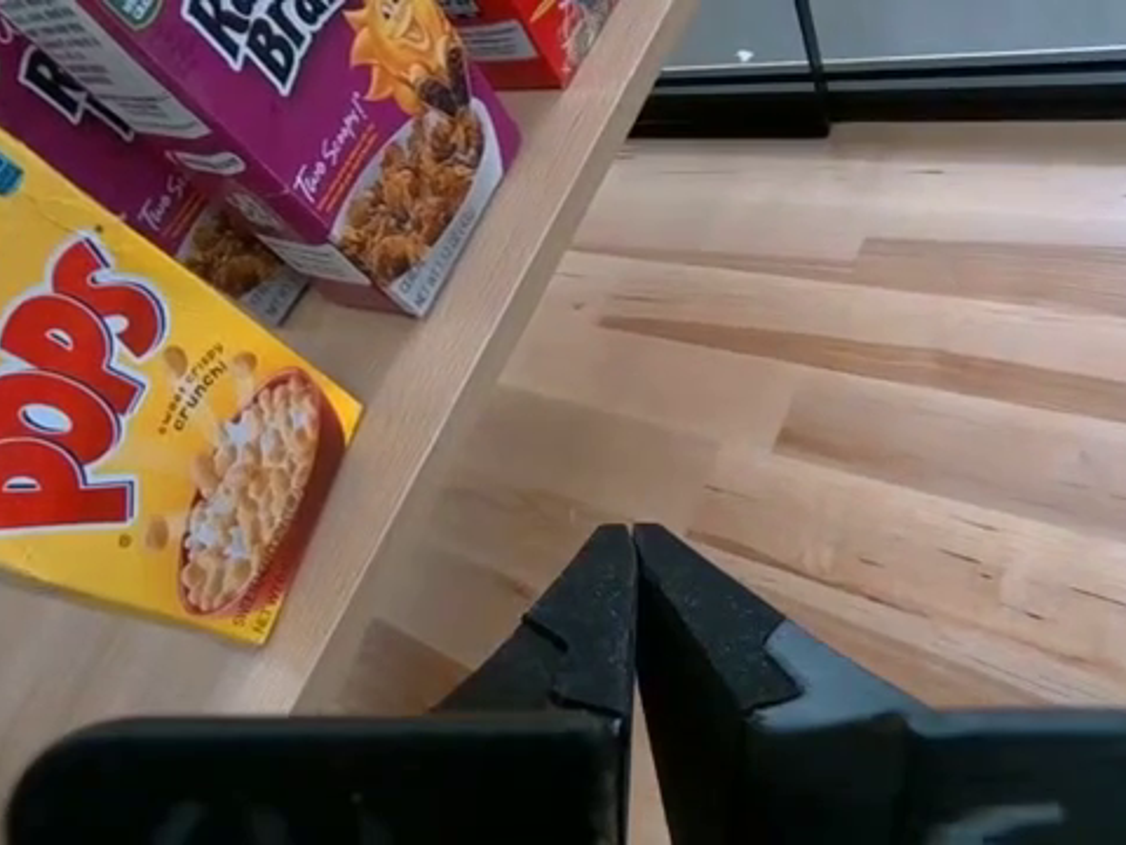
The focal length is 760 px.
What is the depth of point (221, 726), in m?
0.04
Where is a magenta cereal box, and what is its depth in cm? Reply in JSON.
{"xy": [320, 106], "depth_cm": 18.8}
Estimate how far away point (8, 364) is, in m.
0.14
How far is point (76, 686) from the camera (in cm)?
22.6
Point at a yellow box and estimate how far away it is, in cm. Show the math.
Pixel: (73, 435)
Edges: (5, 570), (98, 206)
Size in pixels = √((98 − 5)² + (570 − 206)²) = 376 px
True size ≈ 7.5 cm
Depth = focal length × true size / size in pixels = 760 × 7.5 / 376 = 15.2 cm
